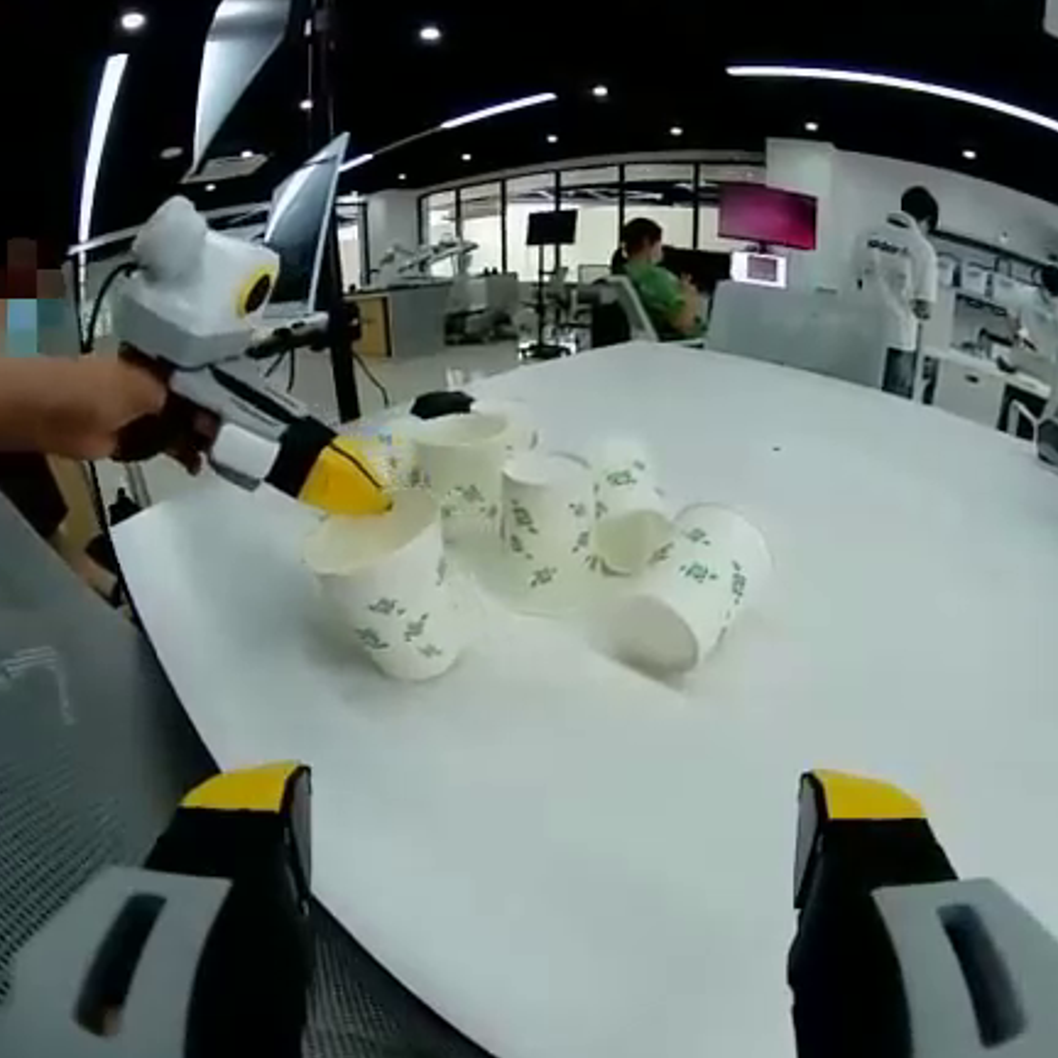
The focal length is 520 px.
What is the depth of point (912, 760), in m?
0.201
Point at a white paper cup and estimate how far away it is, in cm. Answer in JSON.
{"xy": [464, 449], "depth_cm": 34.5}
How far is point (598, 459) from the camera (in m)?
0.374
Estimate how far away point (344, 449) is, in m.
0.254
